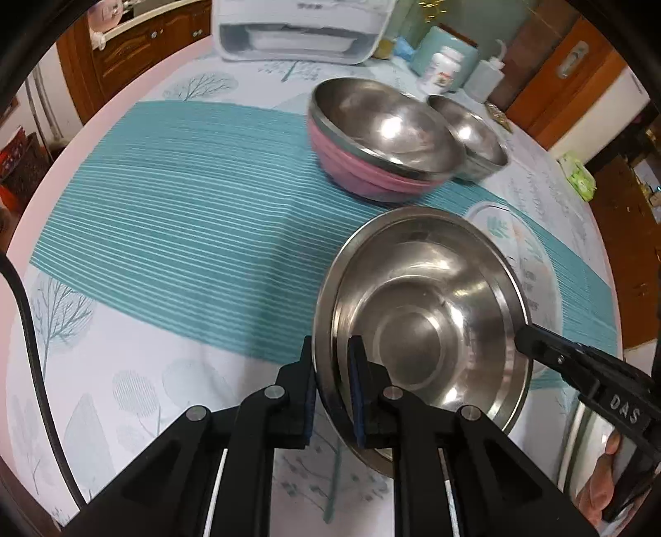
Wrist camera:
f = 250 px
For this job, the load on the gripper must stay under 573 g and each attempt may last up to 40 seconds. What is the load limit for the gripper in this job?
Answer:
The load must stay under 573 g.
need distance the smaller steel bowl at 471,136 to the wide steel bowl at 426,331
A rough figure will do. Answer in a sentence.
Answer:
The 3D distance between the smaller steel bowl at 471,136 and the wide steel bowl at 426,331 comes to 24 centimeters.
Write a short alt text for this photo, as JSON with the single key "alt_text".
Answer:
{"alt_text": "Black gripper over a metal bowl on a round dining table with a teal runner"}
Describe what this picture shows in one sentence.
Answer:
Black gripper jaws reach toward a shiny metal bowl on a round table with a tree-patterned cover and a teal striped runner, with more bowls and bottles behind it.
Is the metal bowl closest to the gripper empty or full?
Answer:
It is empty.
